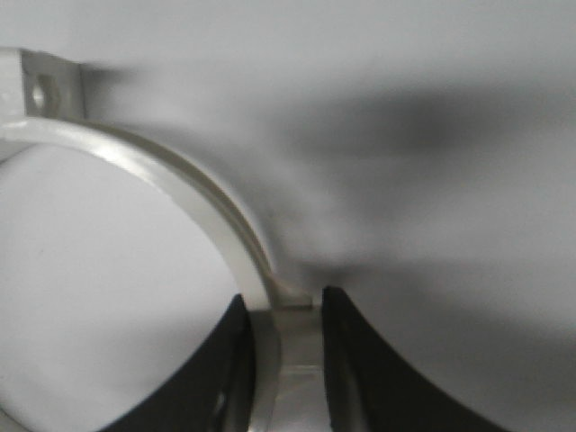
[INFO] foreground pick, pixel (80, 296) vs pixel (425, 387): pixel (425, 387)
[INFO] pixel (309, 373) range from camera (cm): 11.3
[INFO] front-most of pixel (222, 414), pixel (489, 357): pixel (222, 414)
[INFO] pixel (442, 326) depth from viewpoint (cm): 13.6
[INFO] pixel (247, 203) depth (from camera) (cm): 13.6
